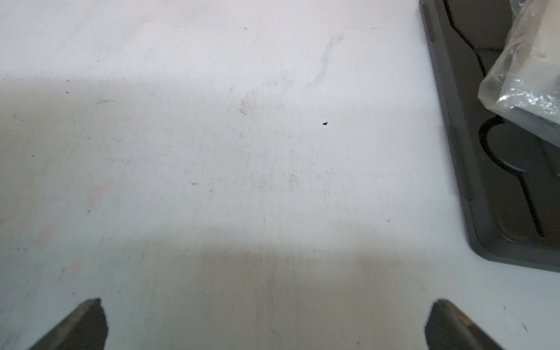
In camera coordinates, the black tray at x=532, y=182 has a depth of 0.179 meters.
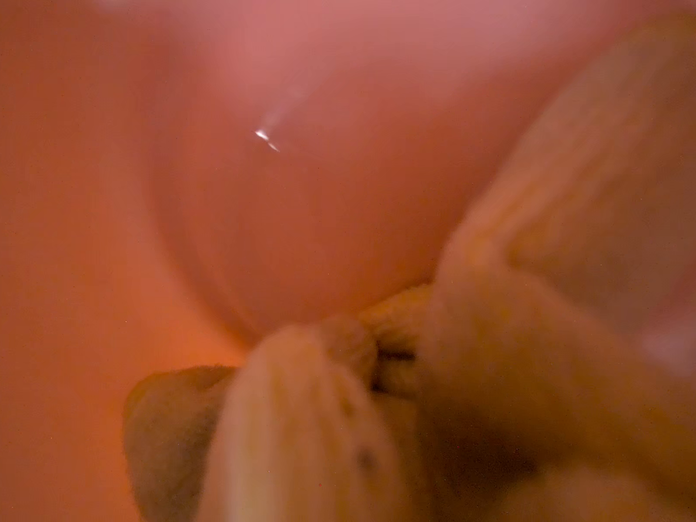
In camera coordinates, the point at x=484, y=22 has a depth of 0.050 meters.
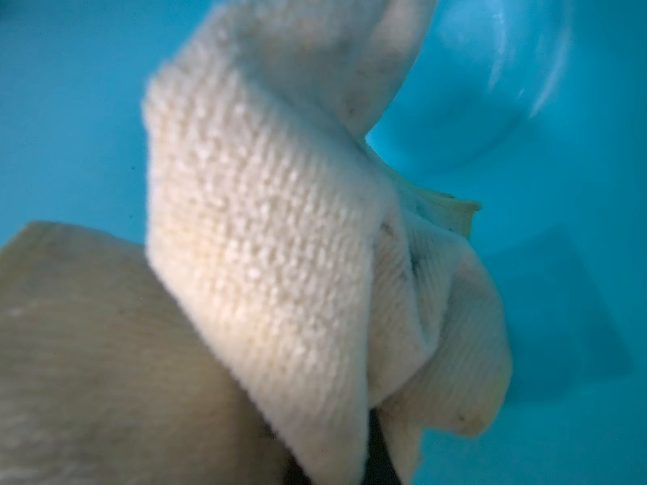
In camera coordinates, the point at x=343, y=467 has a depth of 0.061 meters.
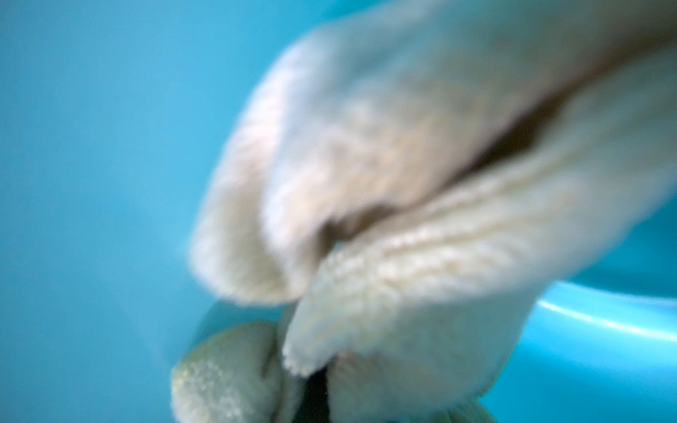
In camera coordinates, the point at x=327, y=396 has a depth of 0.068 meters.
